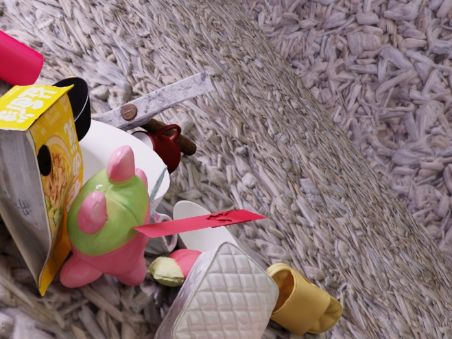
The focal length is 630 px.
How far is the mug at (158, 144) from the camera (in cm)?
113.2
